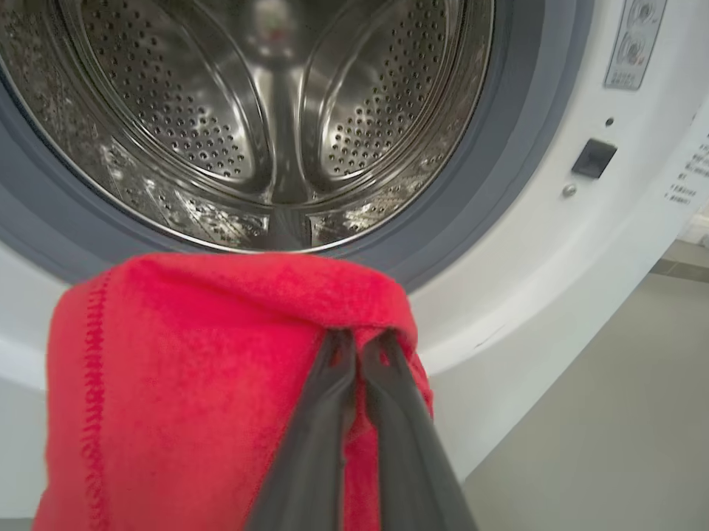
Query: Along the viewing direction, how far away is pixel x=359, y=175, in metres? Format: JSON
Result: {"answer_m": 0.558}
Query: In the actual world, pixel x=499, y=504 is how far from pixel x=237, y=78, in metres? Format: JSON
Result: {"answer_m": 0.724}
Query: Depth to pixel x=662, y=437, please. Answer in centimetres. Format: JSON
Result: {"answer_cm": 73.4}
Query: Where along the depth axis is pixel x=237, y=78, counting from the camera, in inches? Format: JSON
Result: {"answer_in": 19.4}
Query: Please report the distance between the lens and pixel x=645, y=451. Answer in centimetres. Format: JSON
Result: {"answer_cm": 68.5}
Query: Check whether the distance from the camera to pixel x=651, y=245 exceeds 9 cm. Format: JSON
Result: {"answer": true}
